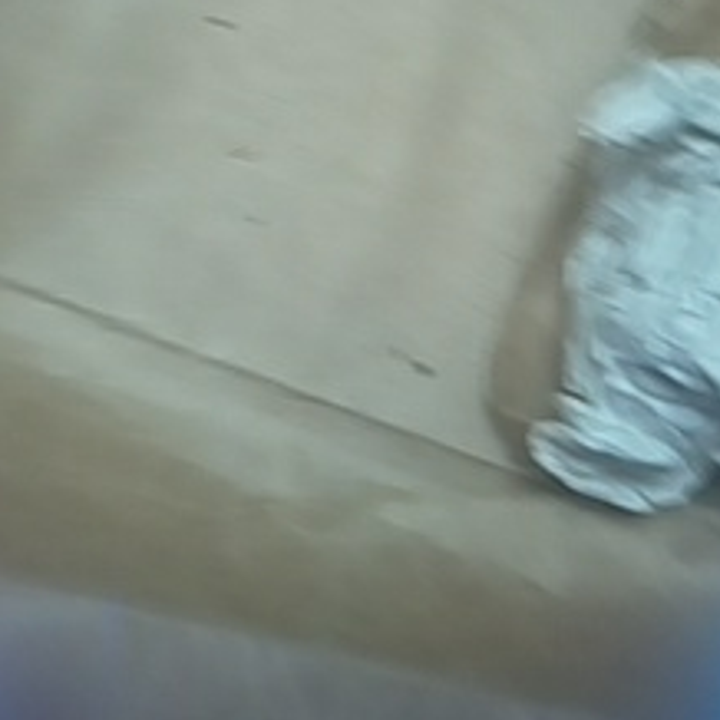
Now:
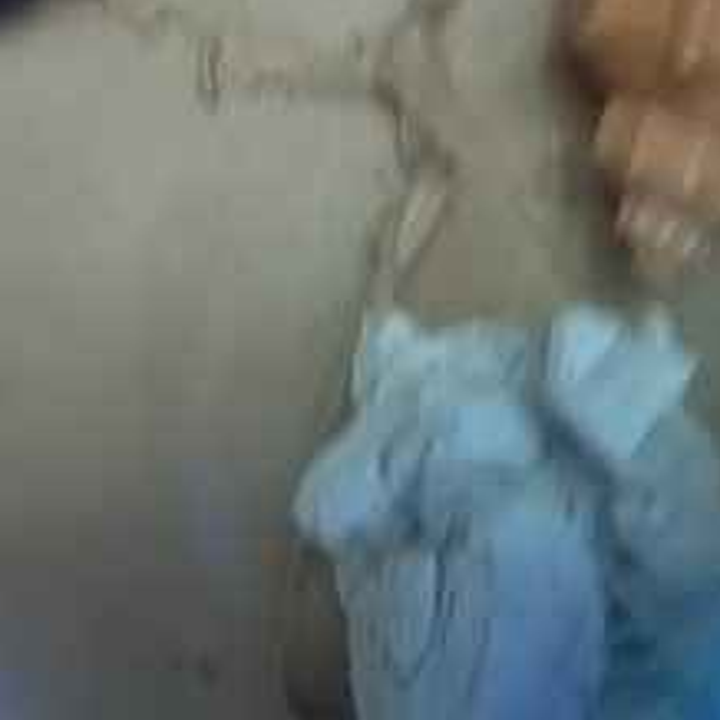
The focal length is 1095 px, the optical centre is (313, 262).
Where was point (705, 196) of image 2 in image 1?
out of view
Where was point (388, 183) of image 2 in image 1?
out of view
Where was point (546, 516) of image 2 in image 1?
out of view
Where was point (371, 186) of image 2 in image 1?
out of view
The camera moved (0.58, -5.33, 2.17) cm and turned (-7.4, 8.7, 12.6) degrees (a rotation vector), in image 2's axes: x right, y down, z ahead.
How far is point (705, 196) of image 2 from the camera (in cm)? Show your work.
Same point in image 1: out of view, so can't triangulate
Depth by eye ~ 10.0 cm
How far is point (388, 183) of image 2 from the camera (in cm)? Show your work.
Same point in image 1: out of view, so can't triangulate
Depth by eye ~ 12.2 cm
